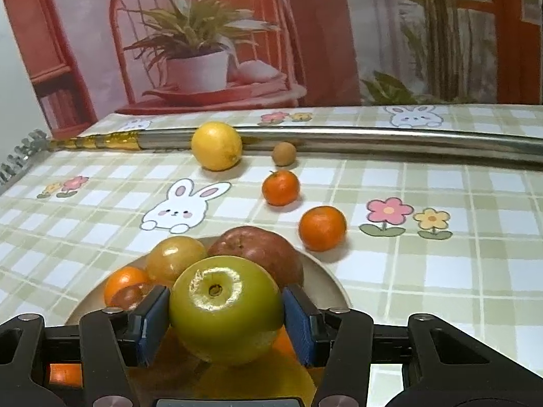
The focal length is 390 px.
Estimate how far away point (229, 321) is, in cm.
12.6
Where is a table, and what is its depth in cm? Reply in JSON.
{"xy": [476, 281], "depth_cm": 22.3}
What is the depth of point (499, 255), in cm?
23.3
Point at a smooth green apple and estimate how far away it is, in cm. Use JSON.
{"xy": [227, 309], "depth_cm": 12.7}
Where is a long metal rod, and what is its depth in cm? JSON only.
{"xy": [424, 142], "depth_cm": 35.0}
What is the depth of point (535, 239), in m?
0.230
